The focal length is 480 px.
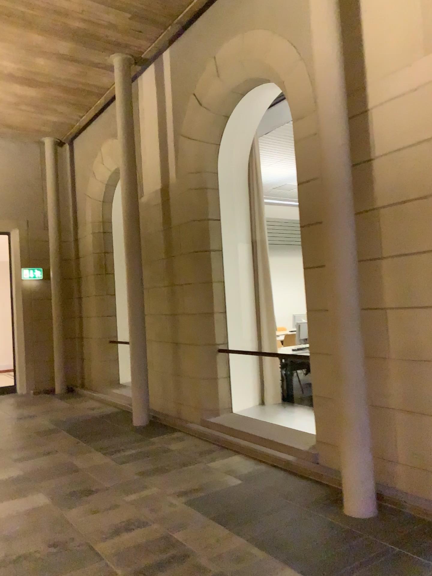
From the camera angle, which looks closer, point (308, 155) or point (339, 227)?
point (339, 227)

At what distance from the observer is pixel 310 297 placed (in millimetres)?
4238

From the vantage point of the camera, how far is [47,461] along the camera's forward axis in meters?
4.66

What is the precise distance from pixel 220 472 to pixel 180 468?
1.33ft

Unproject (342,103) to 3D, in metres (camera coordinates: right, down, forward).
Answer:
(0.88, -1.23, 3.31)

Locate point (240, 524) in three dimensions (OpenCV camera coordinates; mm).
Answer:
(169, 1594, 3150)

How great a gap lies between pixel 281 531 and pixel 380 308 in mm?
1747

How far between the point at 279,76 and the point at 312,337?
256cm

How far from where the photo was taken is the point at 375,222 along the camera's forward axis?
3703mm

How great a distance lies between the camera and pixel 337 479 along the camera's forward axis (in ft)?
11.8

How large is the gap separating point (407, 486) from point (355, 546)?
956 millimetres

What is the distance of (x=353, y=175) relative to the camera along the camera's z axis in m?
3.83

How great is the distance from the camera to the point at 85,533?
316cm

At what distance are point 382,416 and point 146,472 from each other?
2075 mm

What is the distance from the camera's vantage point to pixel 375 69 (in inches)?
145

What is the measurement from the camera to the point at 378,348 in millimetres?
3736

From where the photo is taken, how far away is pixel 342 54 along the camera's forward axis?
335 centimetres

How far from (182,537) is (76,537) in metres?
0.70

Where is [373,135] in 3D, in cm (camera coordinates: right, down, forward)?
(123, -113, 370)
